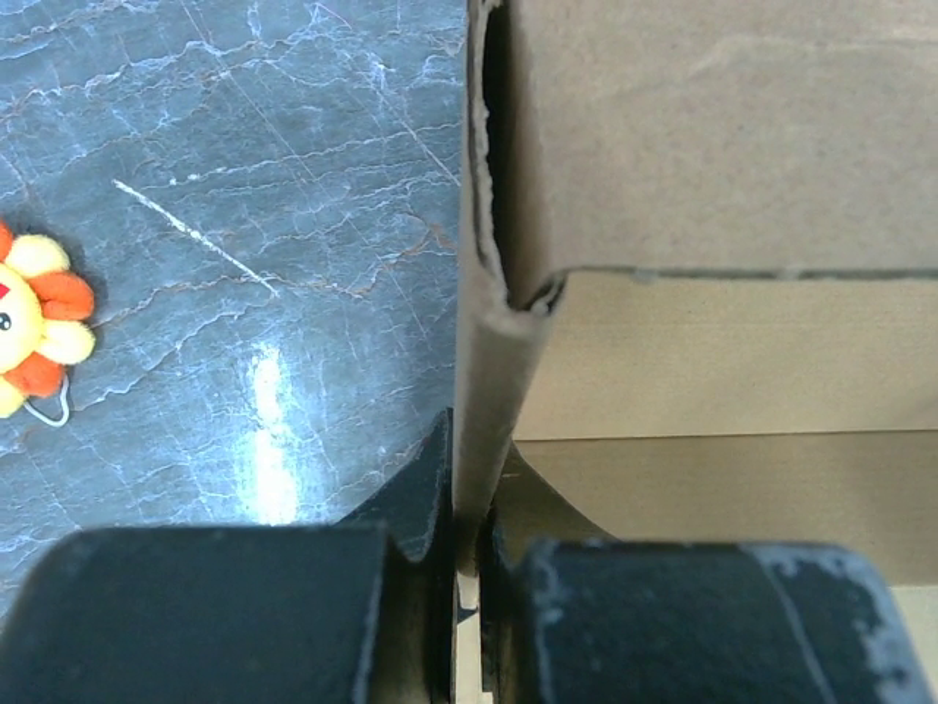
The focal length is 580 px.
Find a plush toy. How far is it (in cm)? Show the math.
Position in the image: (47, 301)
Endpoints: (47, 238), (47, 396)
Apparent size = 396 − 238 = 158 px
Actual size ≈ 5.3 cm
Distance from the camera = focal length × actual size / apparent size = 580 × 5.3 / 158 = 19.5 cm
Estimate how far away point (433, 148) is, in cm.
21.4
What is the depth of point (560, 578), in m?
0.033
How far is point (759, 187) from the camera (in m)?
0.051
